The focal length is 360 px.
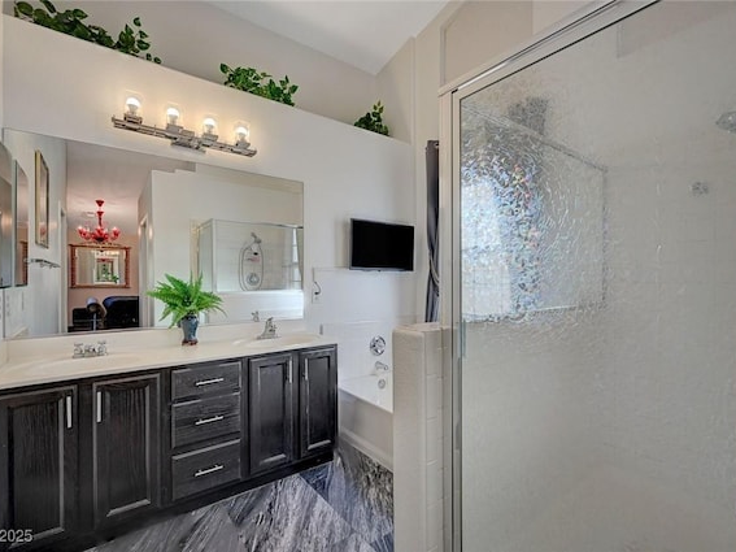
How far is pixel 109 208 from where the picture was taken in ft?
7.44

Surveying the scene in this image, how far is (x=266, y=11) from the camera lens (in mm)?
3012

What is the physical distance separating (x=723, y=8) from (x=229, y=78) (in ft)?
9.21

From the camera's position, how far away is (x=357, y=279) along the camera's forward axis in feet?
11.0

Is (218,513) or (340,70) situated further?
(340,70)

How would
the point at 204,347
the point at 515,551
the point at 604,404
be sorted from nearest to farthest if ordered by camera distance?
the point at 604,404 → the point at 515,551 → the point at 204,347

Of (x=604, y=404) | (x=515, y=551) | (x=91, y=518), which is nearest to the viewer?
(x=604, y=404)

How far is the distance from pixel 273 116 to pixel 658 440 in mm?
2952

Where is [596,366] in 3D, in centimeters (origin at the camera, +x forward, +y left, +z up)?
(114, -73, -29)

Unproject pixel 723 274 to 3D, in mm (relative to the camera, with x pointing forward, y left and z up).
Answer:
(870, -875, 3)

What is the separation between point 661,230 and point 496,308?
545mm

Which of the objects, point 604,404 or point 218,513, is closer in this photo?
point 604,404

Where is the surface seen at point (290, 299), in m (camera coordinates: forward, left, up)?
(2.95, 0.63, -0.19)

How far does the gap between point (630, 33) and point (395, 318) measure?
286 cm

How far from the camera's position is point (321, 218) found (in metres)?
3.09

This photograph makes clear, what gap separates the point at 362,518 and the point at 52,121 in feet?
9.08

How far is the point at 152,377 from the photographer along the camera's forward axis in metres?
1.89

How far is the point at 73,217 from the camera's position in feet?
7.19

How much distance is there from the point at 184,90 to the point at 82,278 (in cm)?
139

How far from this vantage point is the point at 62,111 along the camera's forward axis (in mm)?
2086

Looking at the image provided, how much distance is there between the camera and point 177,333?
2.43 meters

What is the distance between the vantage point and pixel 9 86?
76.3 inches

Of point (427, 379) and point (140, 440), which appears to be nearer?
point (427, 379)
